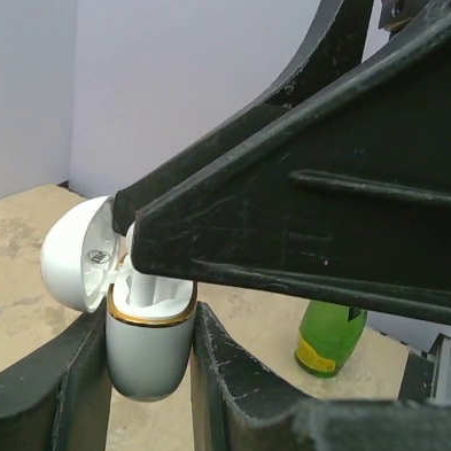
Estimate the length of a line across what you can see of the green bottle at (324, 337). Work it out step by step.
Actual size ≈ 6.3 cm
Endpoints: (299, 329), (354, 347)
Size in pixels = sqrt((354 - 299)^2 + (347 - 329)^2) = 58 px
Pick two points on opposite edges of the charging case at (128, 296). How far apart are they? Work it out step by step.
Actual size ≈ 5.0 cm
Endpoints: (70, 211), (183, 376)
Size in pixels = sqrt((183 - 70)^2 + (376 - 211)^2) = 200 px
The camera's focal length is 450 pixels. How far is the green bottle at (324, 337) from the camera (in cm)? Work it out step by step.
Depth = focal length * actual size / size in pixels = 450 * 6.3 / 58 = 48.9 cm
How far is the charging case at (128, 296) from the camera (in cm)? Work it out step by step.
Depth = focal length * actual size / size in pixels = 450 * 5.0 / 200 = 11.2 cm
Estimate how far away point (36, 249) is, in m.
0.684
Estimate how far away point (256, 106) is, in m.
0.139
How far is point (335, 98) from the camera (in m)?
0.089
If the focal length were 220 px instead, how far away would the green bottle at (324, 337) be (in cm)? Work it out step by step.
Depth = focal length * actual size / size in pixels = 220 * 6.3 / 58 = 23.9 cm
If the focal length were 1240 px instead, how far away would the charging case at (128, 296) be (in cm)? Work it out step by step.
Depth = focal length * actual size / size in pixels = 1240 * 5.0 / 200 = 31.0 cm
